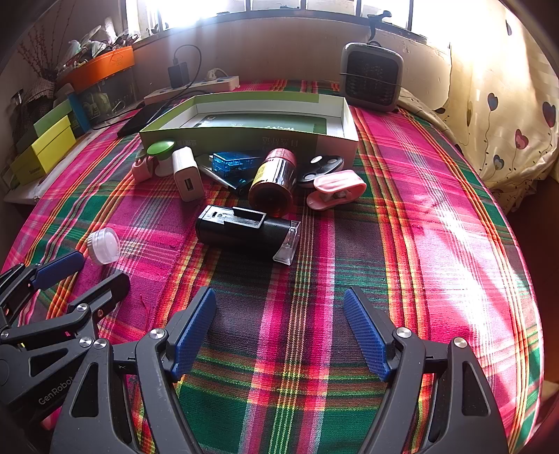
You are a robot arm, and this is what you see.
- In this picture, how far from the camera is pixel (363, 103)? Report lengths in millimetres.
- 326 mm
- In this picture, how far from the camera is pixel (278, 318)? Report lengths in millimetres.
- 114 mm
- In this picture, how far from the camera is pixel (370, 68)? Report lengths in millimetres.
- 270 mm
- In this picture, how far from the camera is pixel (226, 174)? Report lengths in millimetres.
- 160 mm
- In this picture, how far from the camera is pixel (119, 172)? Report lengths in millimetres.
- 214 mm
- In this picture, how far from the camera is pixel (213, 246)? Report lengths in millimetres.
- 142 mm
